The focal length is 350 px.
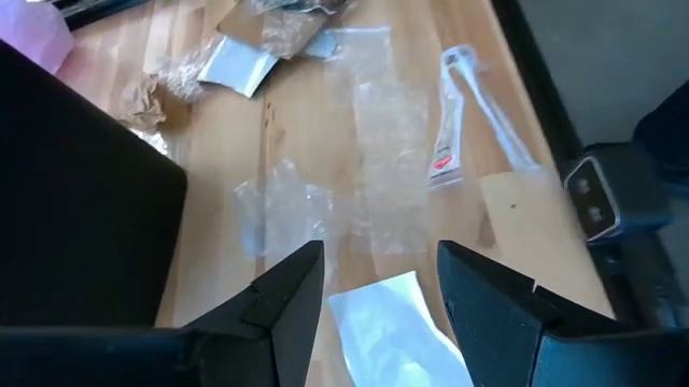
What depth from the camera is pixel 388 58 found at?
0.330 m

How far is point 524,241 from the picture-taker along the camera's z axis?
23.6cm

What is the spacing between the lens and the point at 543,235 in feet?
0.767

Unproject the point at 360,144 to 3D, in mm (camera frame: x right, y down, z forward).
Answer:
(11, -45, 303)

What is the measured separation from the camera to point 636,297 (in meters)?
0.205

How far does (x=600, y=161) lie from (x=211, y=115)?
1.126 ft

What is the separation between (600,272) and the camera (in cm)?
21.6

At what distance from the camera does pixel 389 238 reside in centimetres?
26.5

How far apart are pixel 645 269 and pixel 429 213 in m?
0.128

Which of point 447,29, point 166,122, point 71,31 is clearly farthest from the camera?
point 71,31

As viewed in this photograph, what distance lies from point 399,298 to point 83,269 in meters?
0.221

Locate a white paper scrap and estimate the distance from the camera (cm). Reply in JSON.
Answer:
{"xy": [393, 324], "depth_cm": 24.0}

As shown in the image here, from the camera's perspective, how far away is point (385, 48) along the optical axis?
33.4 centimetres

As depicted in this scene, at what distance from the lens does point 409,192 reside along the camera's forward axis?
27.3 centimetres

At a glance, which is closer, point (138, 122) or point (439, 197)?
point (439, 197)

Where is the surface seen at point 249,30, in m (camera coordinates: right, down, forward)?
(-0.104, -0.176, 0.368)

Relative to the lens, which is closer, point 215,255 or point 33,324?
point 33,324

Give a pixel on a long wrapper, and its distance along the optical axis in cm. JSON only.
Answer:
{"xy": [452, 141], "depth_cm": 27.8}

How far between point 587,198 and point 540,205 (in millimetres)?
37
